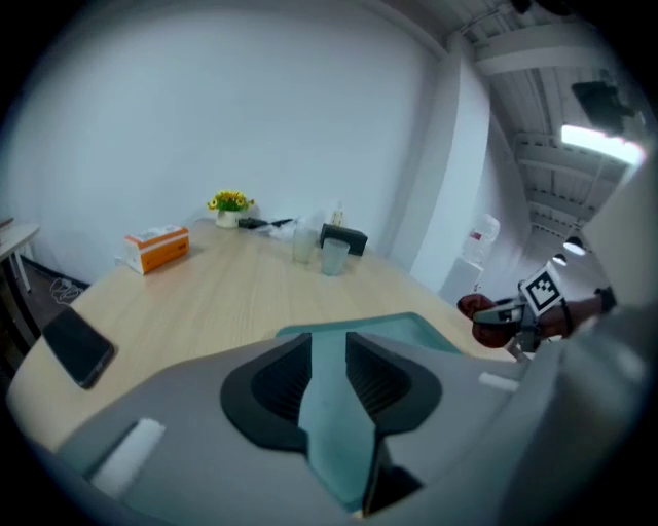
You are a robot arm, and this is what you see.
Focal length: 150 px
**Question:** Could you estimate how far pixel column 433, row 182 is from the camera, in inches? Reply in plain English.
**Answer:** Pixel column 433, row 182 lies at roughly 34.2 inches from the camera.

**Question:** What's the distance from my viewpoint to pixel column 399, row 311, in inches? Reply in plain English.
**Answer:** Relative to the camera, pixel column 399, row 311 sits at a depth of 14.6 inches.

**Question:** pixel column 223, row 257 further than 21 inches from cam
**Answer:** No.

